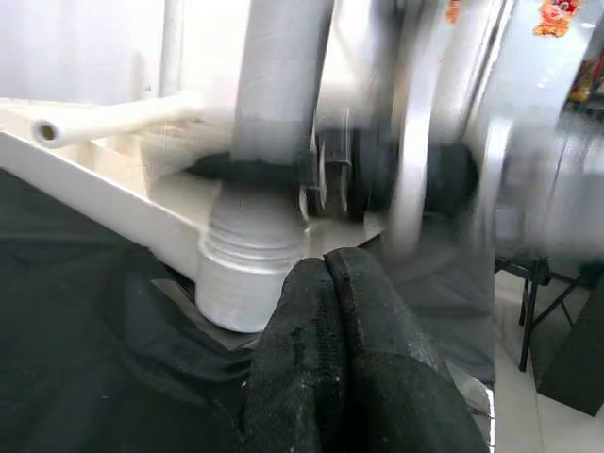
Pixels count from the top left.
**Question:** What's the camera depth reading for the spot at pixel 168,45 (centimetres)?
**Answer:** 60.9

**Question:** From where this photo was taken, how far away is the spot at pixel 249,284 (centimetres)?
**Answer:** 20.7

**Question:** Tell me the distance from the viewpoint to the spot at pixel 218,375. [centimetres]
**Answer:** 18.8

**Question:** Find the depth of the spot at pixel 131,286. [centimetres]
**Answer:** 23.2

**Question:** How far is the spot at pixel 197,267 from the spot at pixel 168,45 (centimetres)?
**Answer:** 51.0

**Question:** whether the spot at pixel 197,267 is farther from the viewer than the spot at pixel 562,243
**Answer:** Yes

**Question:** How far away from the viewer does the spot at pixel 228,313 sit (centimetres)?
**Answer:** 21.4

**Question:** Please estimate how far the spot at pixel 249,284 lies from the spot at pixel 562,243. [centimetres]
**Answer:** 15.2

